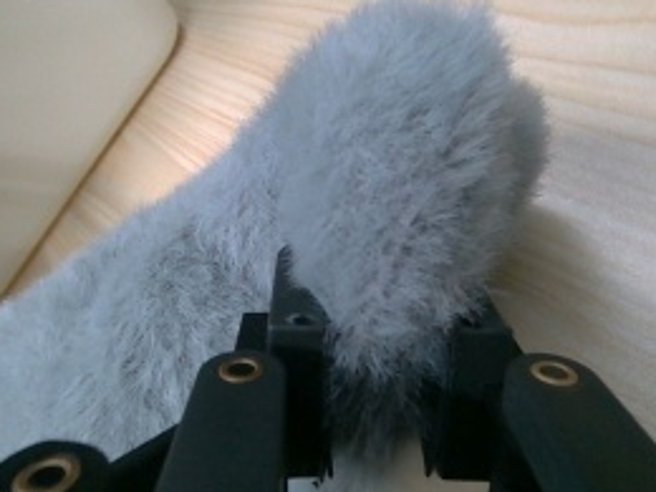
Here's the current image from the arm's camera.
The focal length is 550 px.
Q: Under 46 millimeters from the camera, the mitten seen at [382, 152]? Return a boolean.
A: False
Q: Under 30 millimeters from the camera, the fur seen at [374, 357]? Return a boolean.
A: False
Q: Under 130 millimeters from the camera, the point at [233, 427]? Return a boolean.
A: True
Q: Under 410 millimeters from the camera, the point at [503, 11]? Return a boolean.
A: True
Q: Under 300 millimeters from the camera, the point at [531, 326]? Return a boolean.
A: True
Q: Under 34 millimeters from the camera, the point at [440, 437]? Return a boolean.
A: False
